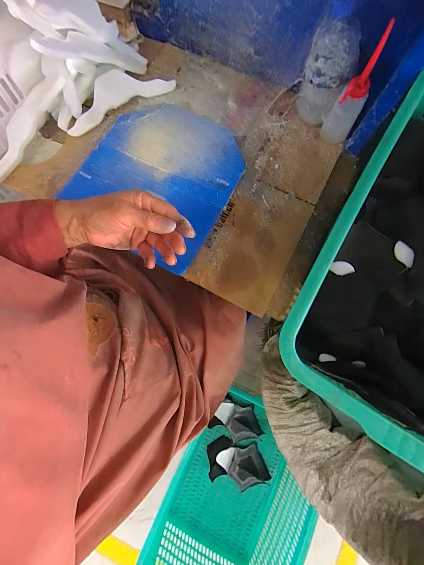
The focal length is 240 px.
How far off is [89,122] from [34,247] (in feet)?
1.124

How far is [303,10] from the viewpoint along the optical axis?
426mm

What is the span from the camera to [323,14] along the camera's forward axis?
40.5 centimetres

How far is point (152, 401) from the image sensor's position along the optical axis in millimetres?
356

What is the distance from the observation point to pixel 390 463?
0.404 m

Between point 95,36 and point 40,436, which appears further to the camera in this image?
point 95,36

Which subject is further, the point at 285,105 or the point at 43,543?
the point at 285,105

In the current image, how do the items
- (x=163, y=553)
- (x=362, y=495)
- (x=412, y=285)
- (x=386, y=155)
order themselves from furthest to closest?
(x=163, y=553) > (x=362, y=495) > (x=412, y=285) > (x=386, y=155)

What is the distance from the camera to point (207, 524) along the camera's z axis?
2.816 feet

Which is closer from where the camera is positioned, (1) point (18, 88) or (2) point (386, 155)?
(2) point (386, 155)

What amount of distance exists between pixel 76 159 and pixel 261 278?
44.4cm

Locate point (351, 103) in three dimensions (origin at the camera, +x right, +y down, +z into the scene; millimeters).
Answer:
(245, -314, 421)

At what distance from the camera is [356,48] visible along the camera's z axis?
1.308 ft

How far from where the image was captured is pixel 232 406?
94.1 cm

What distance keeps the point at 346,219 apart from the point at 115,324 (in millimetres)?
352

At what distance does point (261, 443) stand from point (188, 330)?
71.2 centimetres

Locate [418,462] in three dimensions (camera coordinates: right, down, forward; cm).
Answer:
(21.2, 18.4, 25.6)

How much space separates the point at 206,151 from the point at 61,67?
30.5 centimetres

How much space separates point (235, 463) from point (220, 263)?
82.4cm

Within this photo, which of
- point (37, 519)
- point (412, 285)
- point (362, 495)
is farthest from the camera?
point (362, 495)

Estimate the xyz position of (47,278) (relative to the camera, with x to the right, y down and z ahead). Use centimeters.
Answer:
(-18.4, -0.5, 27.1)

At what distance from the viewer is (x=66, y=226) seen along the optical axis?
29.9cm

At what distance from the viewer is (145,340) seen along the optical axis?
38.6 centimetres
